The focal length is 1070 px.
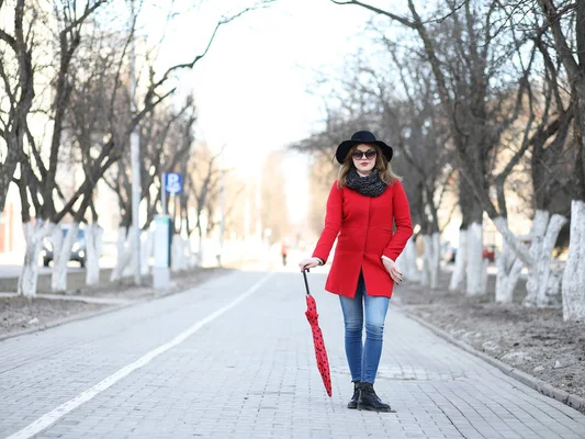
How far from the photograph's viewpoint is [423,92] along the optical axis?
1142 inches

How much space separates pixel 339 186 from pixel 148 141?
30264 millimetres

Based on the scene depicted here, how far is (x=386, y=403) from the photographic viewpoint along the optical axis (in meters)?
8.62

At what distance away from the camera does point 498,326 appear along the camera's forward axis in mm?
16714

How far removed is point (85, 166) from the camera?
86.1 feet

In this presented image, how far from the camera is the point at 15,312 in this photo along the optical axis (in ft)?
60.2

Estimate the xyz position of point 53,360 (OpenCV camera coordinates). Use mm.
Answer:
(-2585, 1524, 11551)

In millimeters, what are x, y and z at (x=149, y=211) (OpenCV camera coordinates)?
(-5270, -304, 39477)

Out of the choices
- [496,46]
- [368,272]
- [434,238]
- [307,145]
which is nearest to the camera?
[368,272]

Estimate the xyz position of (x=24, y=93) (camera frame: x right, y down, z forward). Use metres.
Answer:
(-4.88, -2.29, 19.48)

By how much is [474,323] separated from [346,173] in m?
10.4

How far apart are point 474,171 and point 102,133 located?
14906mm

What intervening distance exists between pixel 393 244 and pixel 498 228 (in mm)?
13932

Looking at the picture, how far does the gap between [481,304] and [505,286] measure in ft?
2.17

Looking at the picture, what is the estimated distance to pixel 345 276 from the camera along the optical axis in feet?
26.4

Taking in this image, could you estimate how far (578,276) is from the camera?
15470 millimetres

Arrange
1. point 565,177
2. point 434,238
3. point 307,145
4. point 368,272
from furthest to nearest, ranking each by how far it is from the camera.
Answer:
point 307,145 > point 434,238 > point 565,177 > point 368,272

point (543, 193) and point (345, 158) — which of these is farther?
point (543, 193)

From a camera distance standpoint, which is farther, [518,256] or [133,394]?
[518,256]

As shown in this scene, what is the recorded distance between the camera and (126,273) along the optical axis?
4251cm

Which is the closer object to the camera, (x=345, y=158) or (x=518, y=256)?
(x=345, y=158)

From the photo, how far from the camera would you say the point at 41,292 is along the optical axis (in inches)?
1046

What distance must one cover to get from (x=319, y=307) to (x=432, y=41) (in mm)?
6502
